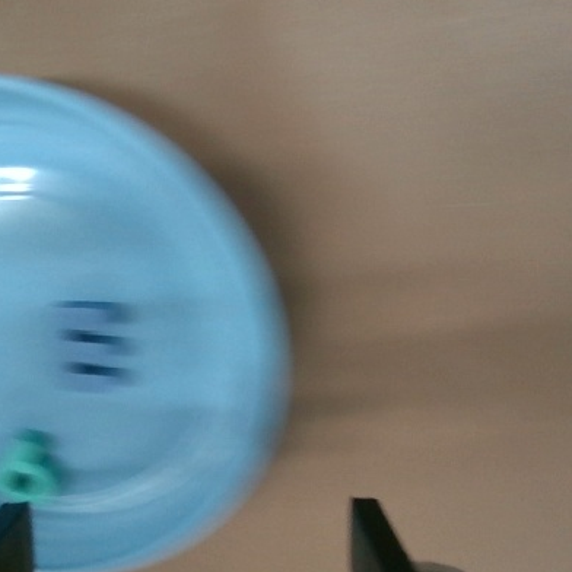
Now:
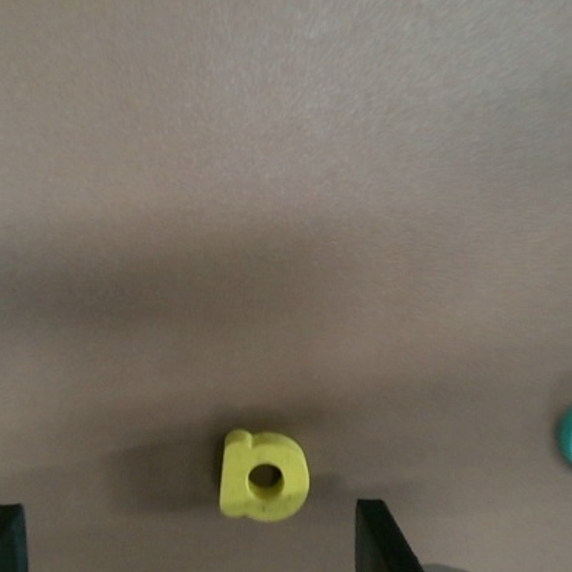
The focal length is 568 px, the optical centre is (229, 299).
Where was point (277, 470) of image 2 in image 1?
out of view
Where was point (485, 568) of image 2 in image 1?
out of view
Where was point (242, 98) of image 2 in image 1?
out of view
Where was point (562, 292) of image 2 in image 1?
out of view
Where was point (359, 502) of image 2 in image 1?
on the gripper
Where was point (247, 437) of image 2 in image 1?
out of view
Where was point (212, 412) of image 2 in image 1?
out of view
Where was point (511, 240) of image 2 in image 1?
out of view
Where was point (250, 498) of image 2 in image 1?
out of view
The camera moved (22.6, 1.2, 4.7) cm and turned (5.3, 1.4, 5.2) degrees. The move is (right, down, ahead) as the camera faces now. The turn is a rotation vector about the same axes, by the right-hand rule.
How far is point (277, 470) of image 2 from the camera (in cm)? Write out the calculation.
Same point in image 1: out of view, so can't triangulate
Depth by eye: about 16.5 cm
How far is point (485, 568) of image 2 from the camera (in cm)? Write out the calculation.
Same point in image 1: out of view, so can't triangulate
Depth by eye: about 16.8 cm
